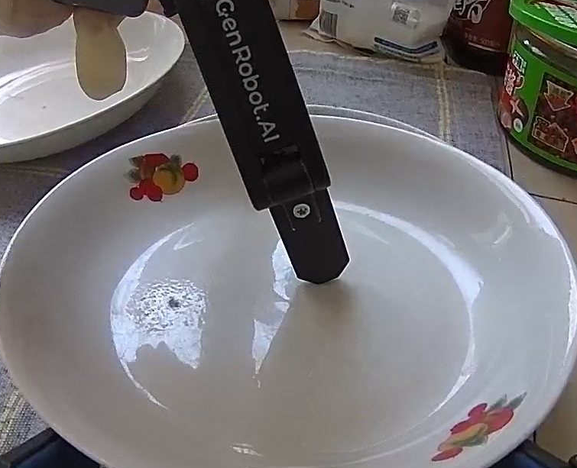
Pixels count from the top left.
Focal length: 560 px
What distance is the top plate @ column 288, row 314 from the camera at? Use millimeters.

Approximately 153 mm

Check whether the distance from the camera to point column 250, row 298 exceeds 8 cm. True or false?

True

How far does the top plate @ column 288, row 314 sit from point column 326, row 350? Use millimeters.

Approximately 16 mm

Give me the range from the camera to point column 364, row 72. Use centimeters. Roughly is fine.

Approximately 36 cm

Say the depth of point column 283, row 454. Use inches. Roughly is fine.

Approximately 5 in

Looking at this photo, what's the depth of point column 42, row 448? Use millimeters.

Approximately 99 mm

